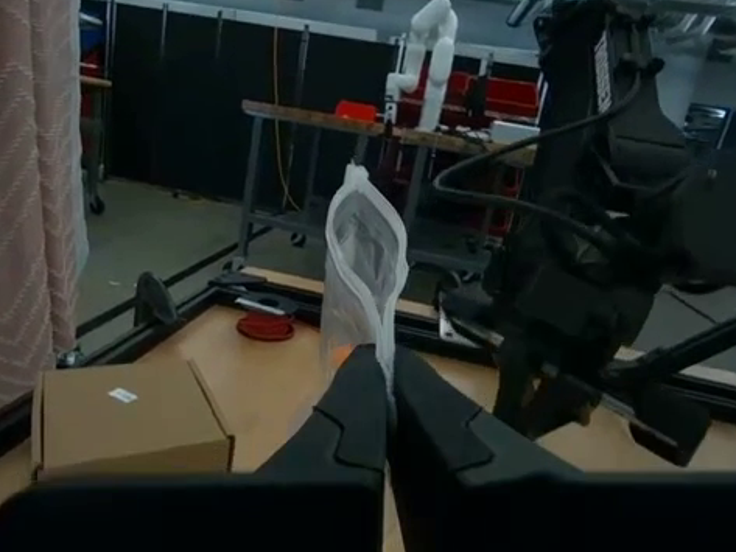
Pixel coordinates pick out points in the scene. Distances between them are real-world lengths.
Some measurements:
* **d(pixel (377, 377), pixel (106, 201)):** 4.50 m.
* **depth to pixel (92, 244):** 2.95 m.
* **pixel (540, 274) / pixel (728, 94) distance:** 5.76 m.
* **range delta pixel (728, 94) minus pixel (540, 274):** 4.47 m.
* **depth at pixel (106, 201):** 3.99 m.
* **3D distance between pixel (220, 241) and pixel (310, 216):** 0.66 m.
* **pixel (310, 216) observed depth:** 3.42 m.
